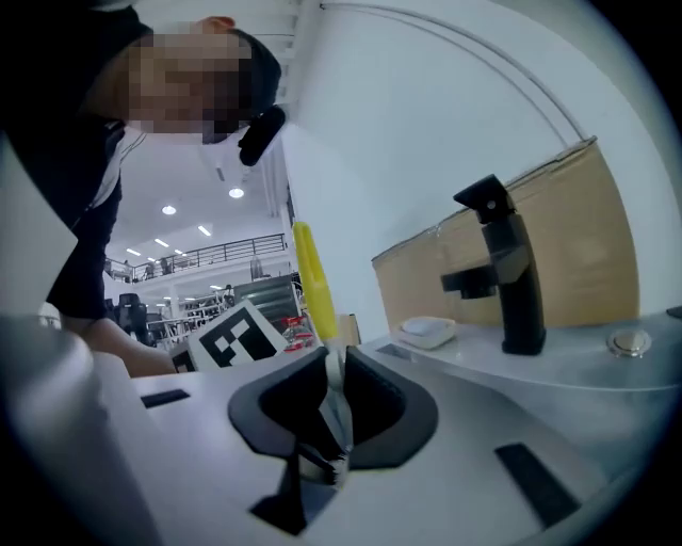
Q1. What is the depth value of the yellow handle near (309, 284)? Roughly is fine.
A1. roughly 0.1 m

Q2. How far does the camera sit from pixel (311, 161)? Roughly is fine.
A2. roughly 1.2 m

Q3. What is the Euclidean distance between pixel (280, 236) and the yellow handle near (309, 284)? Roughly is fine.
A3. roughly 7.2 m

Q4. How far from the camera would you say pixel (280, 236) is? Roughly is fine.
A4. roughly 6.7 m

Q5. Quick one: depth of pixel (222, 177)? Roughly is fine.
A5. roughly 4.1 m

